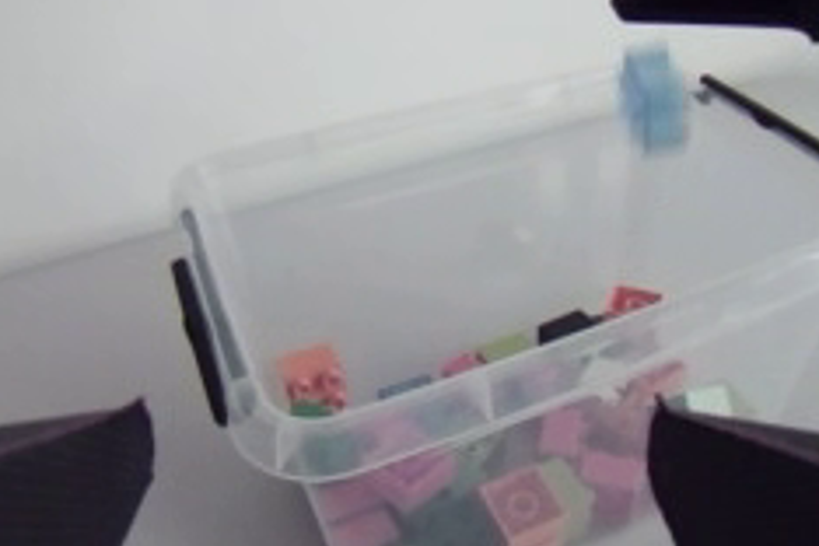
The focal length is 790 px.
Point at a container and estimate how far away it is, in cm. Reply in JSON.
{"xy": [474, 278], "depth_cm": 44.2}
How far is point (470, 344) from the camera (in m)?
0.463
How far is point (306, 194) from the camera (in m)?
0.377
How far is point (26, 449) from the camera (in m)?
0.077
